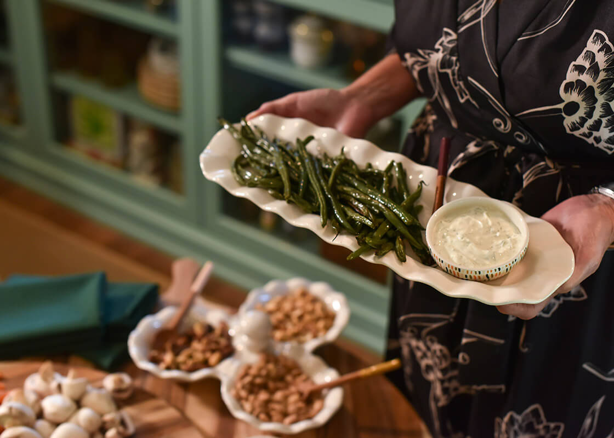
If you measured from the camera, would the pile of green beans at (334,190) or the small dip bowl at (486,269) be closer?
The small dip bowl
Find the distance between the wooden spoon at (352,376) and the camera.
117.6 cm
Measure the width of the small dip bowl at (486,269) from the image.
10.3 cm
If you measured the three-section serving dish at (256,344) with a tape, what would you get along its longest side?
26.5 cm
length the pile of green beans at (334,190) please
28.0 cm
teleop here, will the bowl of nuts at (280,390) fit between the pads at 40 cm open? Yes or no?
Yes
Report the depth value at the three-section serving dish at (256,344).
123.1 cm
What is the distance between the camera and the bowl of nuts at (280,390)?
120.1 cm
